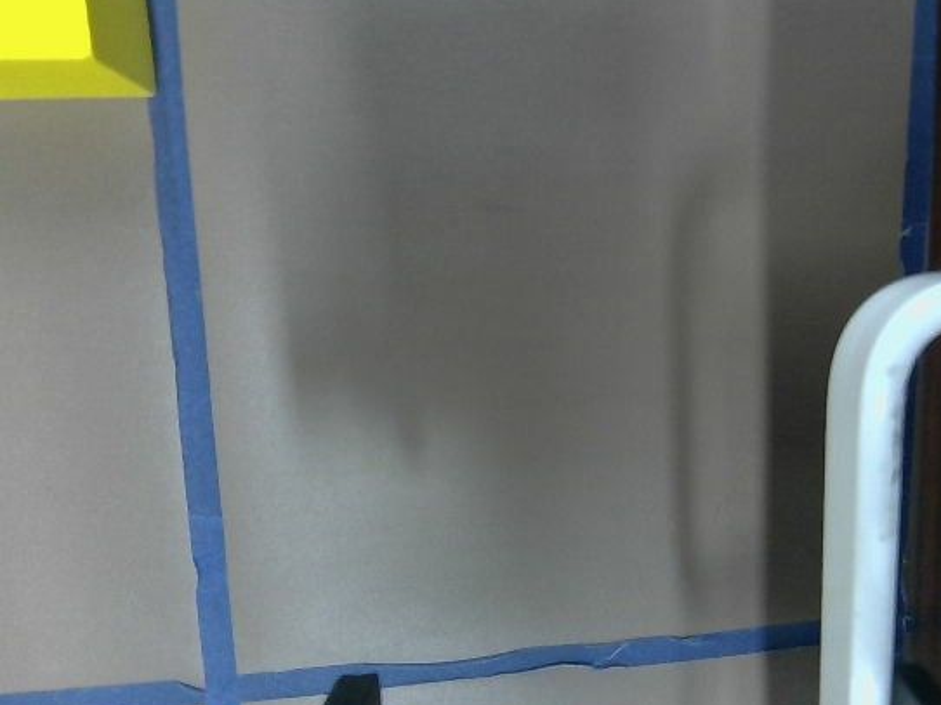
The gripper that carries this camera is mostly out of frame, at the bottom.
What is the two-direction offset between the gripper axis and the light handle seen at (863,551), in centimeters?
right by 4.0 cm; up by 3.3 cm

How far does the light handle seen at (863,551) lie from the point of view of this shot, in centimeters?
13.9 cm

